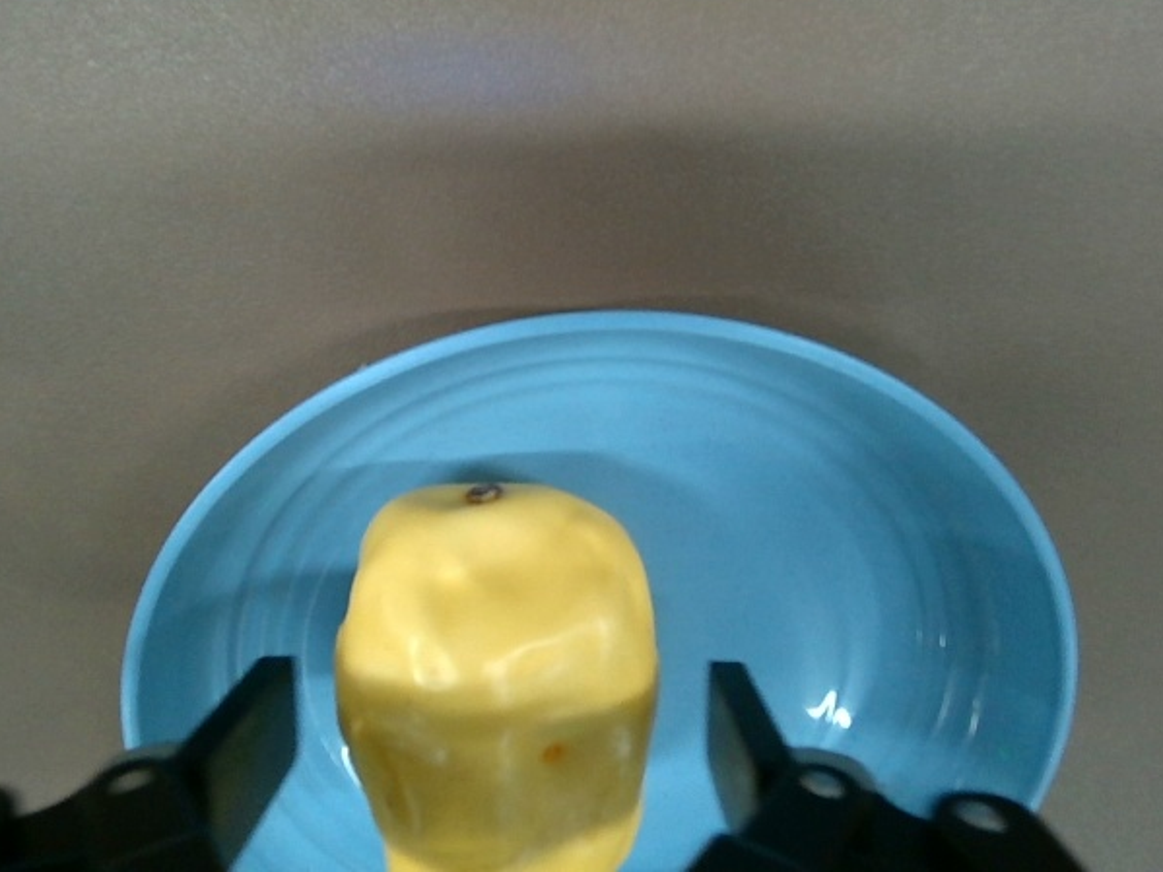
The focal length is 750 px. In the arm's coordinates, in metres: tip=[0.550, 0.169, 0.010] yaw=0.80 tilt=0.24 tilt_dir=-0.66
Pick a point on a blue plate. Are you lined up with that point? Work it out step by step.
Blue plate: at (863, 525)
Spot straight below the gripper: (508, 682)
Offset right in the picture ≈ 0.078 m
Offset up in the picture ≈ 0.034 m
Picture right, in the arm's axes = (cos(yaw), sin(yaw)) = (cos(0.80), sin(0.80)) = (0.697, 0.717)
Picture up, in the arm's axes = (-sin(yaw), cos(yaw)) = (-0.717, 0.697)
Move = offset right × picture right + offset up × picture up = 0.078 × (0.697, 0.717) + 0.034 × (-0.717, 0.697) = (0.030, 0.080) m
Target = tip + move = (0.550, 0.169) + (0.030, 0.080) = (0.580, 0.249) m
Length of the move = √(0.030² + 0.080²) = 0.085 m
Lined up (within 0.02 m)? 0.085 ≥ 0.02, so no
